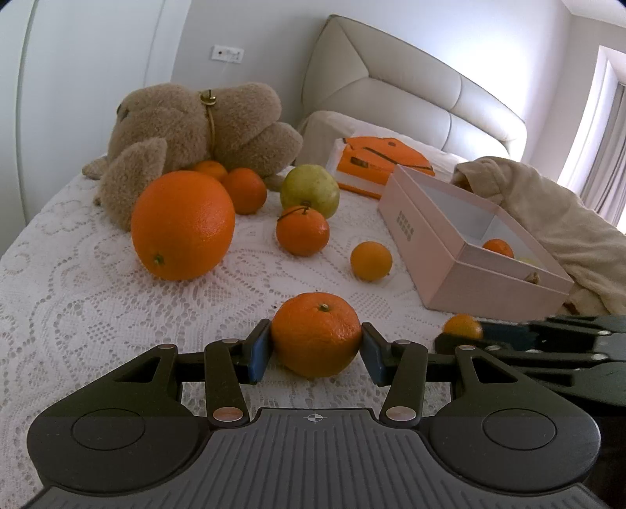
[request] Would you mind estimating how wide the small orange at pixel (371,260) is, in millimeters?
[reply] About 37mm.
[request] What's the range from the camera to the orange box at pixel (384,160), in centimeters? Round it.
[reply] 39cm or so.
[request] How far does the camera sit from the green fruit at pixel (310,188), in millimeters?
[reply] Depth: 262mm.
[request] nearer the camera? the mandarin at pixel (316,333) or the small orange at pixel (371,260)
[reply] The mandarin is the nearer one.
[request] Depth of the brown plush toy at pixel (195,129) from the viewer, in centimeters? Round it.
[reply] About 25cm from the camera.
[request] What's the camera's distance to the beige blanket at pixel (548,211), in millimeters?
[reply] Roughly 342mm.
